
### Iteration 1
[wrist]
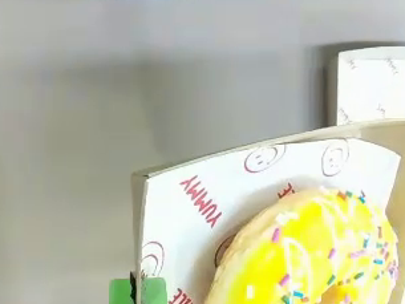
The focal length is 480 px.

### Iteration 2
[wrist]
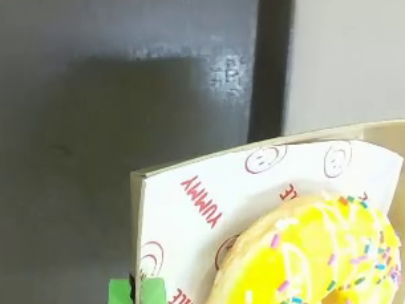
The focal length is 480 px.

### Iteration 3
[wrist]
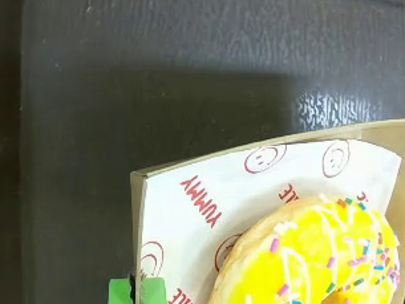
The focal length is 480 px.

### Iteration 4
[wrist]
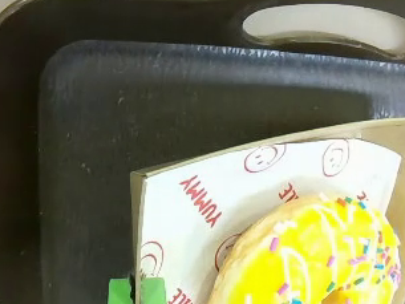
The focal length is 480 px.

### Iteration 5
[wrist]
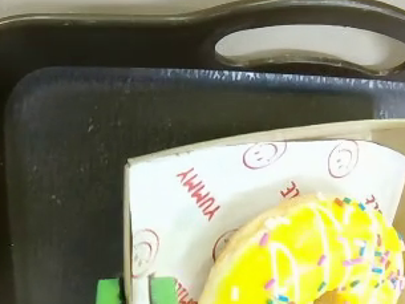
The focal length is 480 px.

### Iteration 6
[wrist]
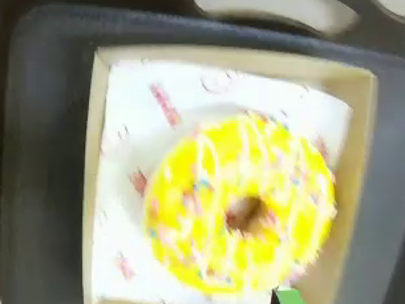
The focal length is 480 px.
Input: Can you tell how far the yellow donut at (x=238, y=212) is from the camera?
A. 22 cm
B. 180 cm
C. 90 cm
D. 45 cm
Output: A
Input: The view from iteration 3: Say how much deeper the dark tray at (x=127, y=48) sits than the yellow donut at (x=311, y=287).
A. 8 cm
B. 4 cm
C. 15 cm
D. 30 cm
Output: A
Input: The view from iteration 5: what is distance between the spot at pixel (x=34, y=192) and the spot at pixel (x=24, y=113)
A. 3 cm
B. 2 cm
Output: A
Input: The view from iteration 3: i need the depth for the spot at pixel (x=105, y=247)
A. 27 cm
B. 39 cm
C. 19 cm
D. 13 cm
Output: A
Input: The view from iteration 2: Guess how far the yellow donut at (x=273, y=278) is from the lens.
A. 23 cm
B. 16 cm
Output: B
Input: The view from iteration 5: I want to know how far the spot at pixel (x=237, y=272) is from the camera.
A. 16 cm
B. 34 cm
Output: A
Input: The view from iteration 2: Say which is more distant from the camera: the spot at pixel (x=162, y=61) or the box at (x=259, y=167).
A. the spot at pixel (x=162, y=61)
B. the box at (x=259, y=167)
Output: A
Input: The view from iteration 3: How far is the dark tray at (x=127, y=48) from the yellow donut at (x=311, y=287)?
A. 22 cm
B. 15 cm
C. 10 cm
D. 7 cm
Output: B
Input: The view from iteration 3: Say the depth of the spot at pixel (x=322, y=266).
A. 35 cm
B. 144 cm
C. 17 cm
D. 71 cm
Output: C
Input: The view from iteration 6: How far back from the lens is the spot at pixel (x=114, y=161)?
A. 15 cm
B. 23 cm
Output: B
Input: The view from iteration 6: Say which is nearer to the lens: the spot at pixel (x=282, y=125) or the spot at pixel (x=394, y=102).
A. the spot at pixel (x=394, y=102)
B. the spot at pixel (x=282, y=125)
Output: B
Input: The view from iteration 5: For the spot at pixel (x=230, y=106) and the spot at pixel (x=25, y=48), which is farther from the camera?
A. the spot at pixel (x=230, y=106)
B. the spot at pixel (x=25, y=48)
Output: A
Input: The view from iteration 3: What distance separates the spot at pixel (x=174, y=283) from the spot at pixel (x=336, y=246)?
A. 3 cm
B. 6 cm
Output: B
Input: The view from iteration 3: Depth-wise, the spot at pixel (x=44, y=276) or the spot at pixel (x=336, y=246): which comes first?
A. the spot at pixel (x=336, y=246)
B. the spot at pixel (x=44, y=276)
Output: A
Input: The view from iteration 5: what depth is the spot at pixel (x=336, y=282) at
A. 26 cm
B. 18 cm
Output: B
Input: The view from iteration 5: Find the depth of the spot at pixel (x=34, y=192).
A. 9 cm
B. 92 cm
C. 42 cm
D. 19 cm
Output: D
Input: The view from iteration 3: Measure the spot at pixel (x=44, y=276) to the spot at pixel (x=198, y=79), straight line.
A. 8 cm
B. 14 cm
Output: B
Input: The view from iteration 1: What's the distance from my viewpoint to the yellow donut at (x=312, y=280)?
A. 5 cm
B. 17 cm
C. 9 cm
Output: B
